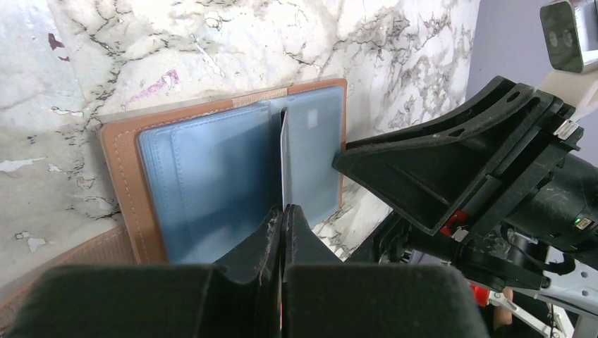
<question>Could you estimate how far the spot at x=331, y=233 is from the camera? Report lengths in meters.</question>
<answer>0.266</answer>
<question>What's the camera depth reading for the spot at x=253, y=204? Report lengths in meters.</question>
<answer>0.169</answer>
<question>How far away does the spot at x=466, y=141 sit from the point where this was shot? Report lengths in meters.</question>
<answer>0.176</answer>
